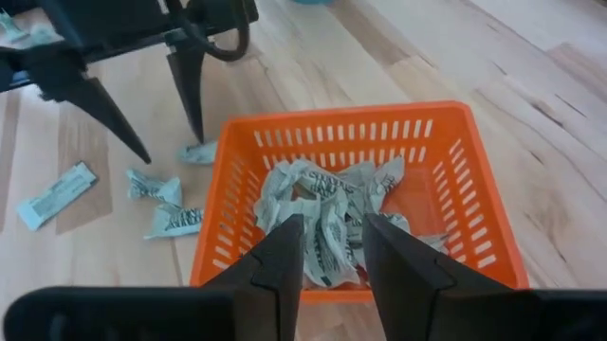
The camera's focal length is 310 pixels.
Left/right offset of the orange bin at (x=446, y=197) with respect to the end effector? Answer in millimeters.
right: 80 millimeters
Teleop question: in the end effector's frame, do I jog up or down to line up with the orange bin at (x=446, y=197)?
down
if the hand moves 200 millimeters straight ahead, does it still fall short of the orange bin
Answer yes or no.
no
